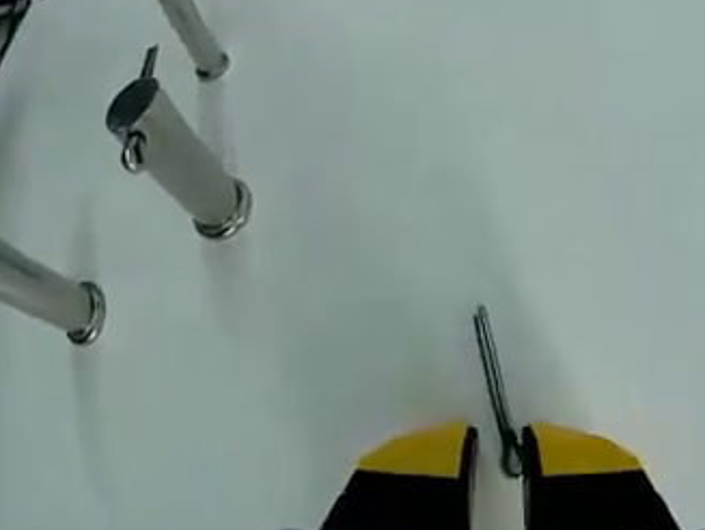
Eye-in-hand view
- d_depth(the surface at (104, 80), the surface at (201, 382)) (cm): 8.8
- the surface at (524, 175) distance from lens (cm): 15.7
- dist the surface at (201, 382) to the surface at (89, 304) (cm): 6.9
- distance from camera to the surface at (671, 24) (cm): 16.7
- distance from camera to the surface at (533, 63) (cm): 17.5
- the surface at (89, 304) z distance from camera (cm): 17.9
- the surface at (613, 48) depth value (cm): 16.9
